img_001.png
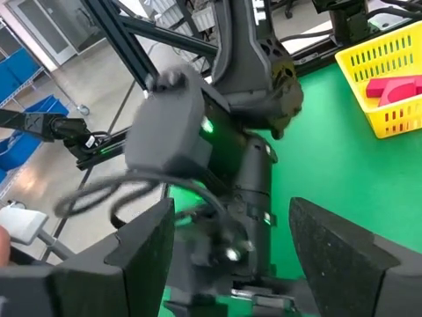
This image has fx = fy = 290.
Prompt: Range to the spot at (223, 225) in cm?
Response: 17.4 cm

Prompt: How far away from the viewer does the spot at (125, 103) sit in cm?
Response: 279.0 cm

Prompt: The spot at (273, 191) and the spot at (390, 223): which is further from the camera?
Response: The spot at (273, 191)

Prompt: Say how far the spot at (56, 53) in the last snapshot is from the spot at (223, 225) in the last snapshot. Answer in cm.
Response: 481.9 cm

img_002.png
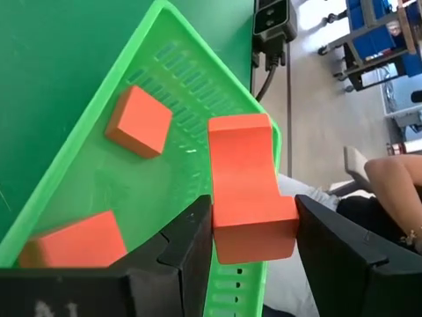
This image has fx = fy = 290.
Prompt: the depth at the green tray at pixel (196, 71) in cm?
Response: 16.3 cm

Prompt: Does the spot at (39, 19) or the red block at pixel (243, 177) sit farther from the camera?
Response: The spot at (39, 19)

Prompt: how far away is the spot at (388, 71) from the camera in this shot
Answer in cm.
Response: 276.4 cm

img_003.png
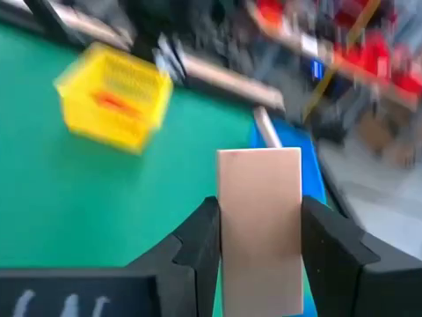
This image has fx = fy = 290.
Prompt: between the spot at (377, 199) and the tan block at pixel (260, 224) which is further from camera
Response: The spot at (377, 199)

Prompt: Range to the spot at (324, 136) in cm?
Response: 270.9 cm

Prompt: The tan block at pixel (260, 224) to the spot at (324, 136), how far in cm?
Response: 283.7 cm

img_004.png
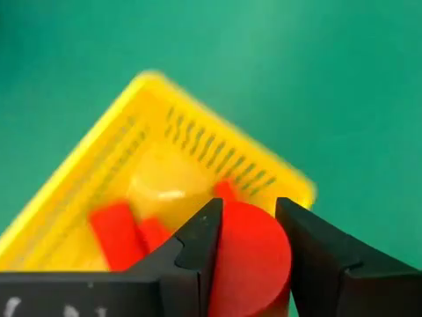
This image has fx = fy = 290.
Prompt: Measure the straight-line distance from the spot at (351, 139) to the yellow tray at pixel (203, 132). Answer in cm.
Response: 13.2 cm

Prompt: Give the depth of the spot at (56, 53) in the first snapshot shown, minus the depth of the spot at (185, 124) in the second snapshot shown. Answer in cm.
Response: 390.9 cm

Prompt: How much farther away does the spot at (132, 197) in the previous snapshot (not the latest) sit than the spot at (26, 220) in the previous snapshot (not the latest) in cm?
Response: 6.7 cm

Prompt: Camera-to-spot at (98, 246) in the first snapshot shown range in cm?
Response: 6.6 cm

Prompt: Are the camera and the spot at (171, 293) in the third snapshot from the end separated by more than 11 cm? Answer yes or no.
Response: No

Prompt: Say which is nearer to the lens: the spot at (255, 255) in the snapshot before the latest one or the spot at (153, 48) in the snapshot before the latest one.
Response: The spot at (255, 255) in the snapshot before the latest one

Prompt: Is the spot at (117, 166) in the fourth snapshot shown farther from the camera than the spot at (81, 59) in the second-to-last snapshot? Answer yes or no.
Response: No

